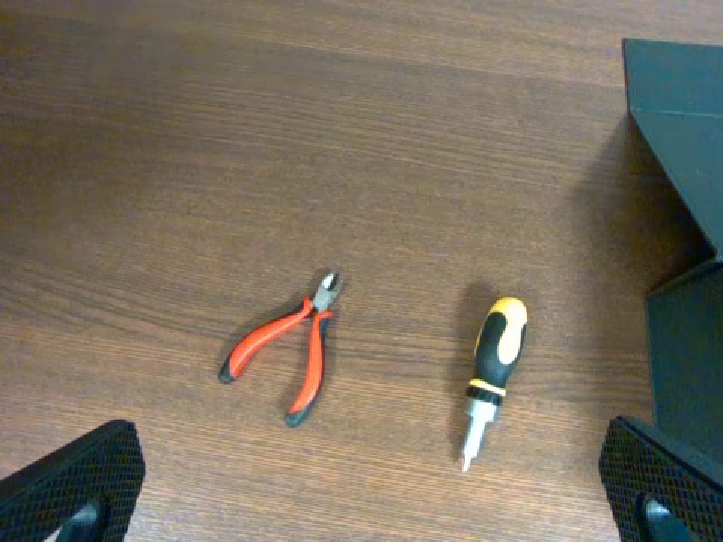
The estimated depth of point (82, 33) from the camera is 44.5 cm.
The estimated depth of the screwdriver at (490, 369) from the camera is 32.2 cm.
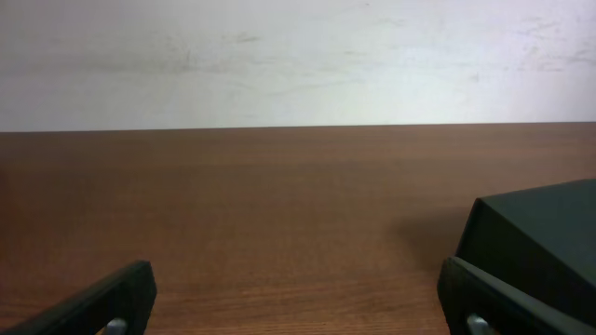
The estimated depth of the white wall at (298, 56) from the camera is 55.6 cm.
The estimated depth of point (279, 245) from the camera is 33.7 cm.
